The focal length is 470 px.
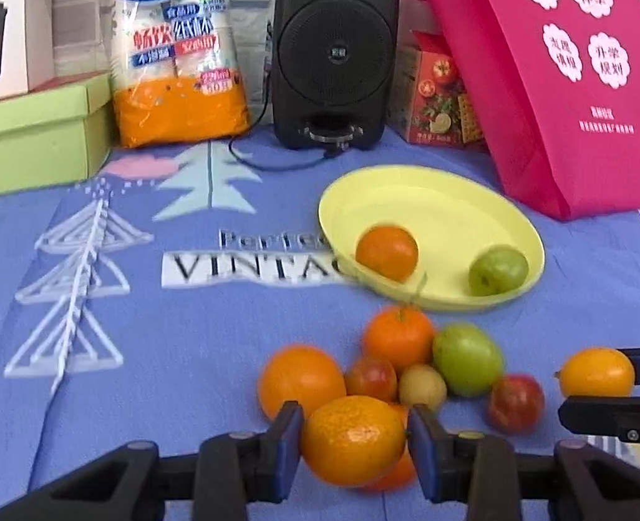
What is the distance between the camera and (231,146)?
19.12 inches

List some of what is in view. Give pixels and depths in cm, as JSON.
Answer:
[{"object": "mandarin", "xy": [352, 440], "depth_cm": 13.0}, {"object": "black speaker", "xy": [335, 52], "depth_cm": 43.9}, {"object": "pink tote bag", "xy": [544, 58], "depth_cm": 42.1}]

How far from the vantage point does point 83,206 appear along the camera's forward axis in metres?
0.369

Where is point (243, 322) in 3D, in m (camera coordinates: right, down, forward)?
(-0.046, 0.036, 0.275)

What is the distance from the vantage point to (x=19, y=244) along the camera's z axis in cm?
31.9

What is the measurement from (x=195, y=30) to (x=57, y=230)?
25.2 centimetres

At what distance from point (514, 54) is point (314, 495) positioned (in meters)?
0.414

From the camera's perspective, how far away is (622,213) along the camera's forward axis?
18.19 inches

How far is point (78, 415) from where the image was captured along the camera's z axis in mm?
207

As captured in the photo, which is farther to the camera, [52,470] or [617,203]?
[617,203]

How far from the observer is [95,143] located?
0.414m

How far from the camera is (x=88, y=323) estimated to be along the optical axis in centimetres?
26.0

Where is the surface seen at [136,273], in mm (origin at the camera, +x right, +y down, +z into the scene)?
(-125, 7, 302)

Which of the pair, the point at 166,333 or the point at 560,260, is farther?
the point at 560,260

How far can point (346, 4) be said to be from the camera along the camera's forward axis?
1.361 feet

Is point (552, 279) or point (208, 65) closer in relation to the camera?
point (552, 279)

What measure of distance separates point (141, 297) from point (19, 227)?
16.4cm

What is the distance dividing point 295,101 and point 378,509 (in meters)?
0.395
